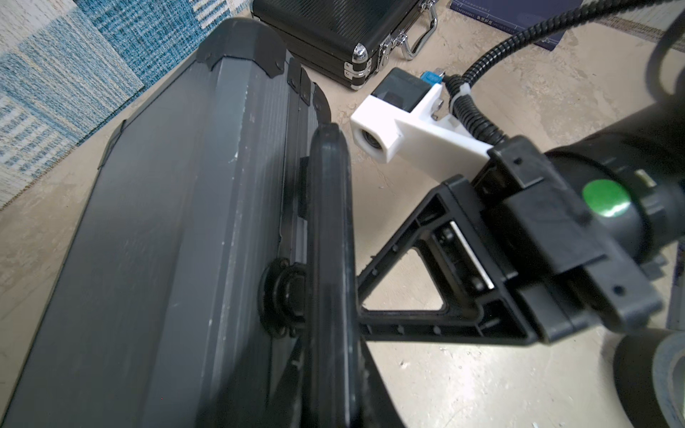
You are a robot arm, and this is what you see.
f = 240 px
What is the direct line distance between the point at 454,179 and the point at 67,368? Use centimeters. Leave out the unit.
Answer:
20.5
Check if the point at 223,301 is closer to camera than the point at 261,87.
Answer:
Yes
Camera-to-point at 454,179 range? Use centimeters. Leave out the unit.
Answer:
10.6
distance camera the point at 553,86
Use centimeters. Leave out the unit.
Answer:
35.5
For this image, is the point at 208,50 less than 30 cm away from the camera?
Answer:
Yes
How much distance separates the camera from the point at 67,368? Use centimeters. Leave out the unit.
Answer:
11.9
Depth of the point at 488,129 from the viewer? Use centimeters. Leave out the unit.
Answer:
11.3
